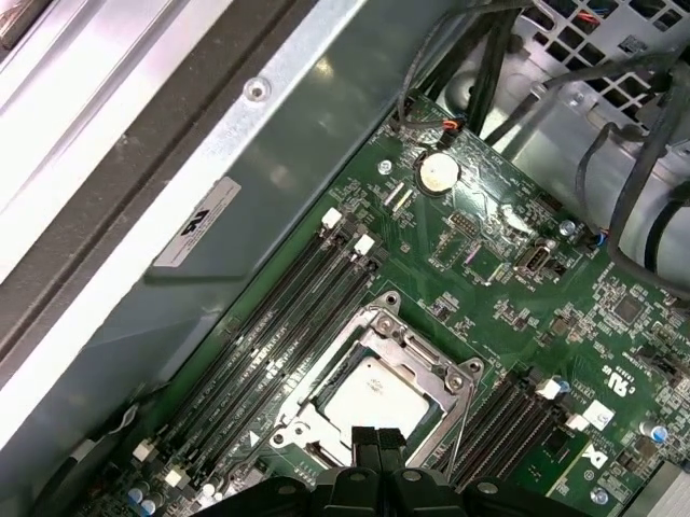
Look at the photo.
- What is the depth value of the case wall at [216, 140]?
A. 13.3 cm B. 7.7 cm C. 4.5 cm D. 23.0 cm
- B
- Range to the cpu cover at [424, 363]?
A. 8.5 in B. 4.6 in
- A
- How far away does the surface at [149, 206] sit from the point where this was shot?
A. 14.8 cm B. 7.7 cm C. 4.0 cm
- B
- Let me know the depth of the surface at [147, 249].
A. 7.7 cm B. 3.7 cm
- A
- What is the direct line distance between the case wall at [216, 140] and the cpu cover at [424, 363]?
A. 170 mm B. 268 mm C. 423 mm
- A
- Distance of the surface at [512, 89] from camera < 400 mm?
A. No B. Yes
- B
